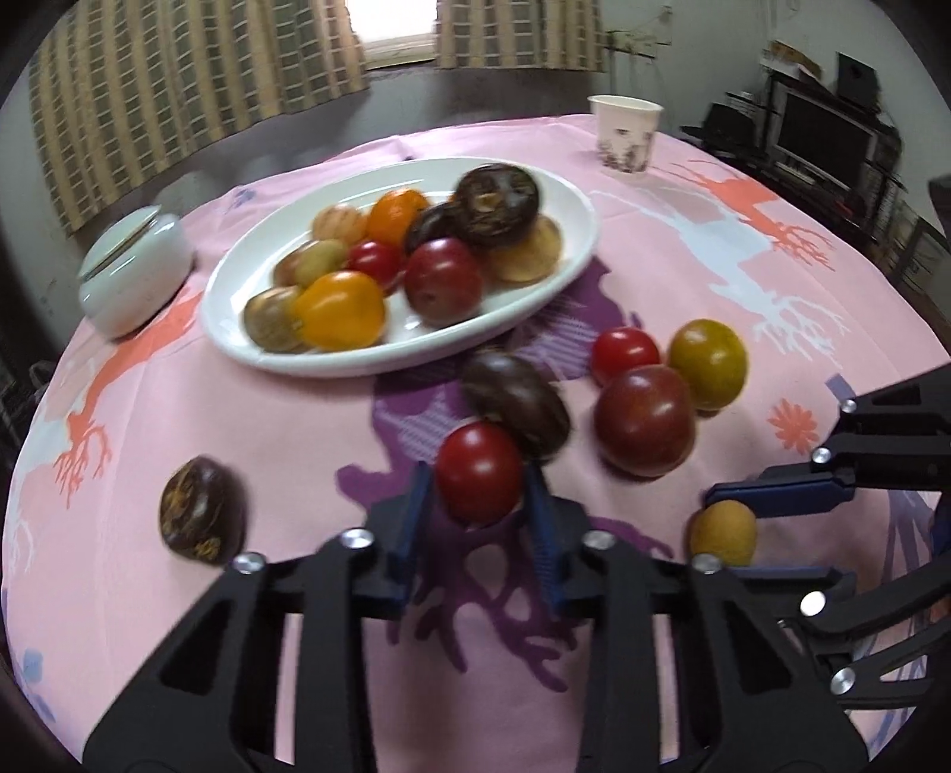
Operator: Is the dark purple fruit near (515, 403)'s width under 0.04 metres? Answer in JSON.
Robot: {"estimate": true}
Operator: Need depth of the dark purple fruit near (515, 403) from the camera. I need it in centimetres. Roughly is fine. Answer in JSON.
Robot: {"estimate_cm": 11}
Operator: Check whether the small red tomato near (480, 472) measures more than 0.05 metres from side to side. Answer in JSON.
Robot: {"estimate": false}
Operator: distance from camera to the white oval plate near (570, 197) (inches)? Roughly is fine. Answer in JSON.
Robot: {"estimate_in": 9}
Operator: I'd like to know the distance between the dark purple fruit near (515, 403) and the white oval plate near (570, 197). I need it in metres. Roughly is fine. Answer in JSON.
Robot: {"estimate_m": 0.18}
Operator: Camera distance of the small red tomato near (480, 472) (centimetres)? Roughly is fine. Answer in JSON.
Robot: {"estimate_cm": 11}
